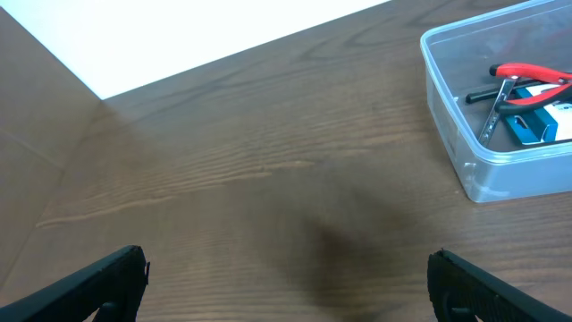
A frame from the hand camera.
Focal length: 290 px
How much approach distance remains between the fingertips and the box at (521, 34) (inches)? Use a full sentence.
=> Looking down the gripper's axis, the fingertips are behind the box by 11.0 in.
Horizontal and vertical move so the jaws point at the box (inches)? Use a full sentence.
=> To aim the arm at the box, jog it 10.2 in right and 2.3 in up.
